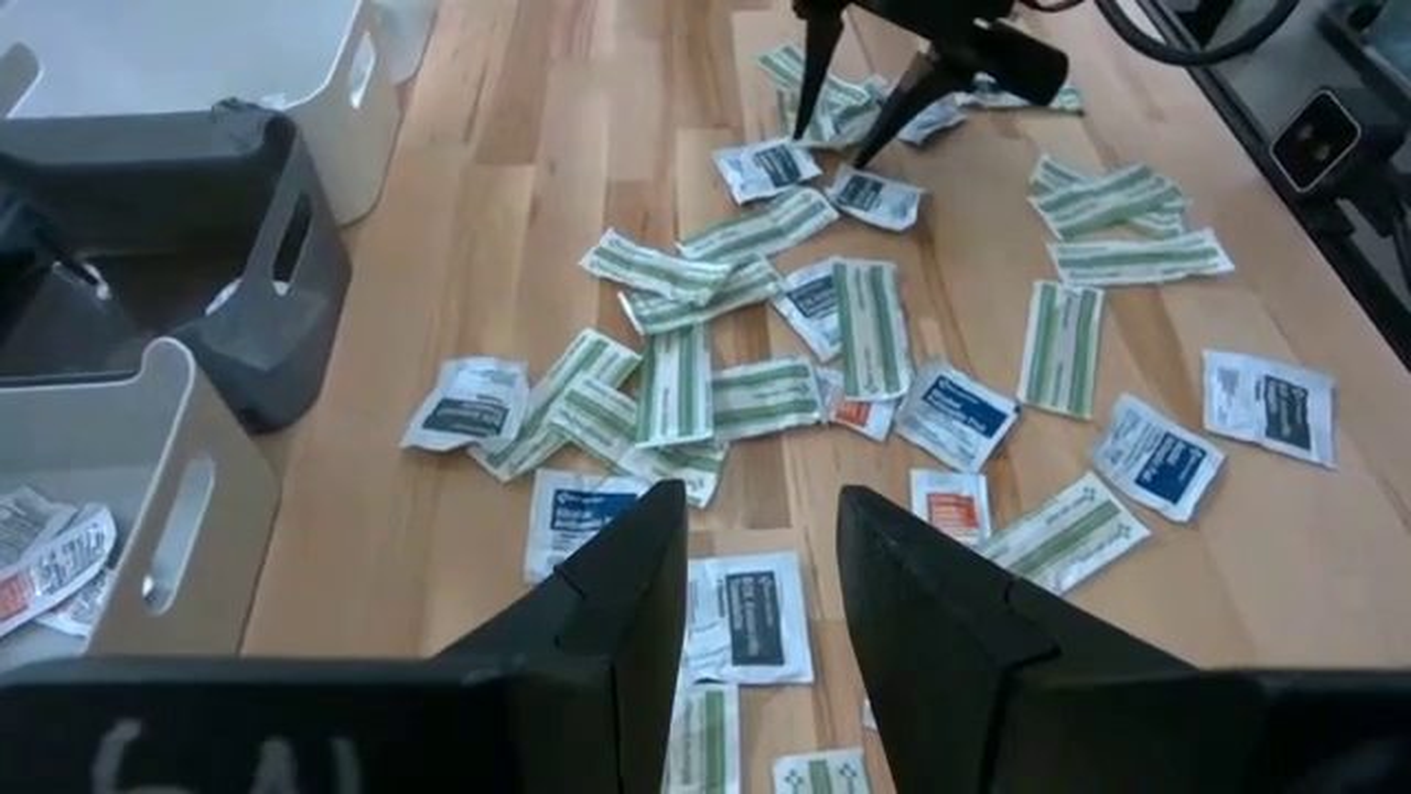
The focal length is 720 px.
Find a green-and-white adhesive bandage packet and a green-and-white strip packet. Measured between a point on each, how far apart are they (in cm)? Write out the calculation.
Green-and-white adhesive bandage packet: pixel (1054, 548), depth: about 29.7 cm
Green-and-white strip packet: pixel (1065, 307), depth: about 37.1 cm
Difference in the image plane: about 11.8 cm
Depth difference = 37.1 - 29.7 = 7.4 cm
Total distance = sqrt(difference in the image plane^2 + depth difference^2) = sqrt(11.8^2 + 7.4^2) = 13.9 cm
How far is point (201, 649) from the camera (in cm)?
25.2
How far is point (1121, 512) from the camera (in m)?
0.305
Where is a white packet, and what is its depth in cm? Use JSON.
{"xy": [1154, 459], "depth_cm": 32.0}
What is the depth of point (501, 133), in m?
0.456
